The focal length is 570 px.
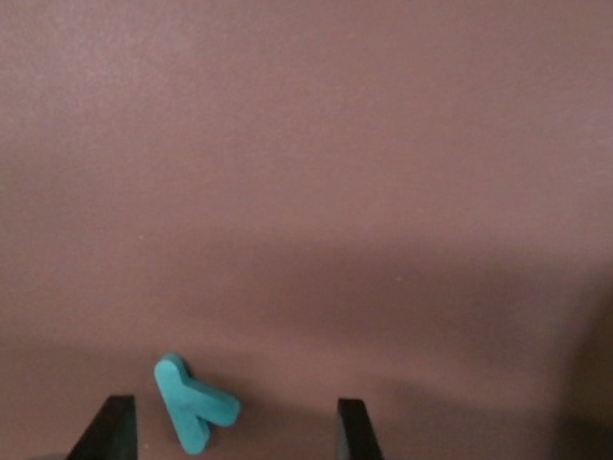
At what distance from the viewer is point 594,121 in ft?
0.630

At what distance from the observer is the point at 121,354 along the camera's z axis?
0.661 ft

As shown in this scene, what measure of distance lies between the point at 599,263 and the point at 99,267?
171mm

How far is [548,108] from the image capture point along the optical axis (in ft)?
0.629

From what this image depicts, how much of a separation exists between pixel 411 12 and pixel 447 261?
84 mm

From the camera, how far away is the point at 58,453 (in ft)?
0.675

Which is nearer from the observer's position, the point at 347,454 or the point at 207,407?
the point at 347,454

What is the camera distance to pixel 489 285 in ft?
0.649

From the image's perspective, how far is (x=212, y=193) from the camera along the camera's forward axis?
0.195 m

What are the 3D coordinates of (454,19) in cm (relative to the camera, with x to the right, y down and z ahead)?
(4.9, -6.9, 18.9)

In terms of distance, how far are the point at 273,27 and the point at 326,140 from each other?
0.042 metres

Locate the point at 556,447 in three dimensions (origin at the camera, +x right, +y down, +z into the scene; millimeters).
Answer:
(87, 76, 203)

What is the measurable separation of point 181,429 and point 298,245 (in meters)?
0.076

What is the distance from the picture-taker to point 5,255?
0.198 m

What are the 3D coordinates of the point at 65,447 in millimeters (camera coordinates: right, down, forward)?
(-89, 80, 205)

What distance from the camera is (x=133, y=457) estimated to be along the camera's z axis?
0.159 metres

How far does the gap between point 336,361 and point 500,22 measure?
0.127 meters

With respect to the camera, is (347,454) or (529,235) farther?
(529,235)

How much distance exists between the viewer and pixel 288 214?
19.6 cm
